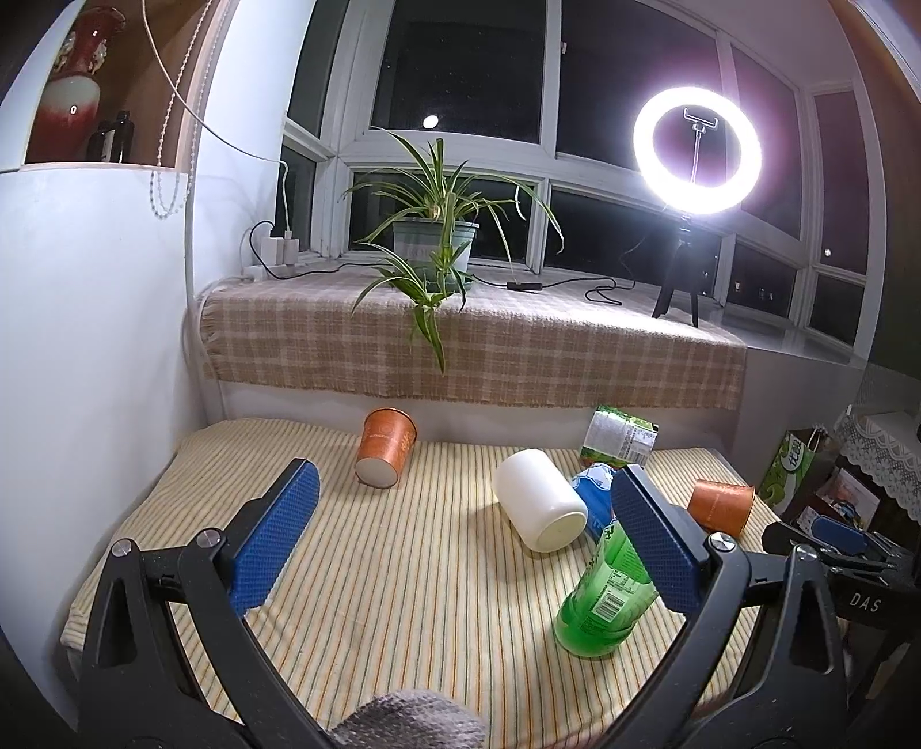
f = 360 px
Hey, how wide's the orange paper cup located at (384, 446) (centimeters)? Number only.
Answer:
6.1
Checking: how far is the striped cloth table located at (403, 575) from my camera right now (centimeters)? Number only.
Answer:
28.3
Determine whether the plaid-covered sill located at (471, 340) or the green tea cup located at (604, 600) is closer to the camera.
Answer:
green tea cup
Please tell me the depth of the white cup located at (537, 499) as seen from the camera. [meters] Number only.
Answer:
0.317
